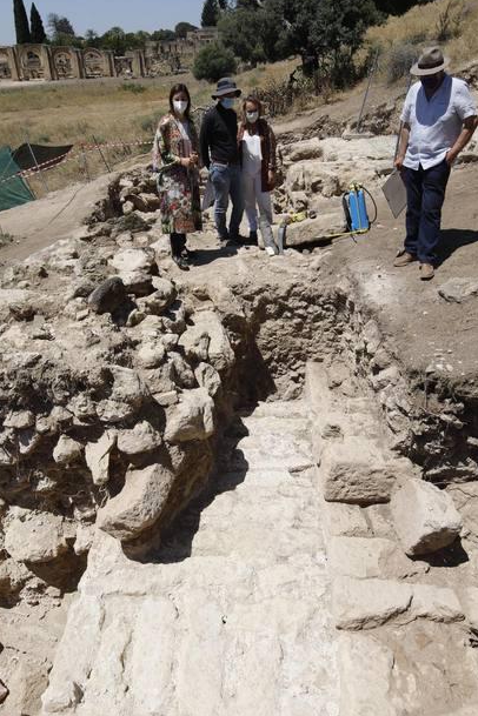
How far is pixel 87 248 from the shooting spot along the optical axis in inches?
244

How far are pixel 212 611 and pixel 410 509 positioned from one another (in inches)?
54.2

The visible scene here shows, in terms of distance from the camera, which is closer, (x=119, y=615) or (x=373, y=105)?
(x=119, y=615)

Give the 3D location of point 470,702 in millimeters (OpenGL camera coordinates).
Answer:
(1187, -1769, -2943)

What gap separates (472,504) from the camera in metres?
3.79

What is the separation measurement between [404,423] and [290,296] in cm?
198

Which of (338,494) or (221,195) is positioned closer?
(338,494)

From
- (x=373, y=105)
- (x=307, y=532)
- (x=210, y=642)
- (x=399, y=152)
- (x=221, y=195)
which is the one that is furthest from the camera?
(x=373, y=105)

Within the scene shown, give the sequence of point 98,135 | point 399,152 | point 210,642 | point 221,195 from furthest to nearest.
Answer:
point 98,135
point 221,195
point 399,152
point 210,642

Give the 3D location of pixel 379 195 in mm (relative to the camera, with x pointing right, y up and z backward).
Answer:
(1897, 2195, -7531)

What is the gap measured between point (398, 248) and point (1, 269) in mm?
4552

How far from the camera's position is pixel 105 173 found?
48.2 ft

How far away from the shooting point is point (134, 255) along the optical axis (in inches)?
210

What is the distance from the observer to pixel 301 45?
59.0ft

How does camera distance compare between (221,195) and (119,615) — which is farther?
(221,195)

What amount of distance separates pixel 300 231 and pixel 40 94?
3945cm

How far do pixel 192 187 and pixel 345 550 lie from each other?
12.6 ft

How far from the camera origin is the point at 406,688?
298 cm

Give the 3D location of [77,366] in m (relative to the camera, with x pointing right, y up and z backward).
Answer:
(-1.12, -0.05, -3.85)

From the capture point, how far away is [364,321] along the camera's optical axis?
4.75 meters

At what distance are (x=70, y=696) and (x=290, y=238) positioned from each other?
4.78 meters

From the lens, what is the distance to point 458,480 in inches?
153

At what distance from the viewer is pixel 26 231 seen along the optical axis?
9.93 meters
